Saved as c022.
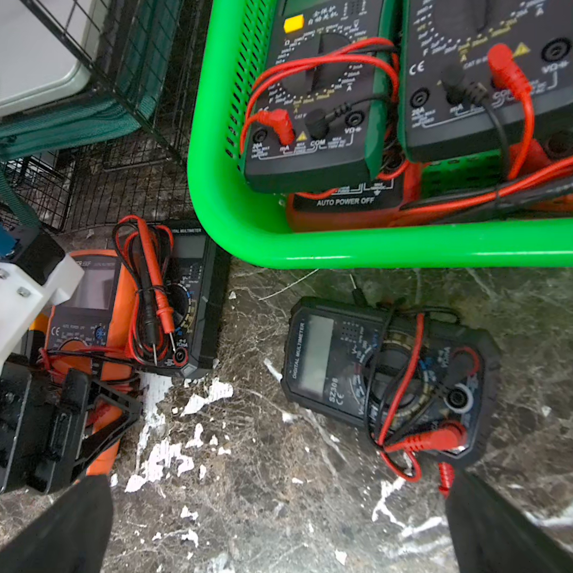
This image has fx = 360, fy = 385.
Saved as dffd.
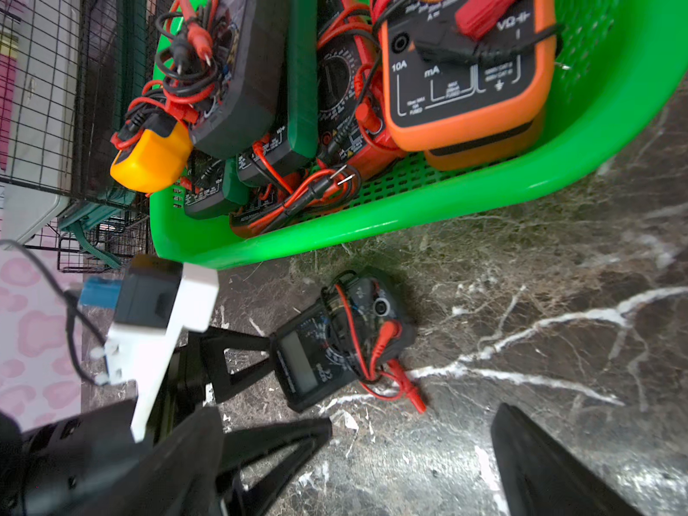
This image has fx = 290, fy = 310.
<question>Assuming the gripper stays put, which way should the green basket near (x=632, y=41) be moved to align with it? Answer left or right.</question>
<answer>left</answer>
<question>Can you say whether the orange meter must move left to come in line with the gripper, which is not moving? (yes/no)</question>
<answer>yes</answer>
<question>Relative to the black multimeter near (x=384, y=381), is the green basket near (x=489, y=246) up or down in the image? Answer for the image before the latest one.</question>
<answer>up</answer>
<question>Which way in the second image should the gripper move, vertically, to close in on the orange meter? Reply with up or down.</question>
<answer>up</answer>
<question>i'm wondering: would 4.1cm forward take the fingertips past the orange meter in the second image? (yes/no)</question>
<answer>no</answer>
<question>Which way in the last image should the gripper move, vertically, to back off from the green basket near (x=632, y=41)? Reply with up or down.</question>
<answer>down</answer>
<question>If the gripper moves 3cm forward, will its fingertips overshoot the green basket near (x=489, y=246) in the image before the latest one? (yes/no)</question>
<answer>no</answer>
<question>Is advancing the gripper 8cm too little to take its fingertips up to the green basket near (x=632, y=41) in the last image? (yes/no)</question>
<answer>no</answer>
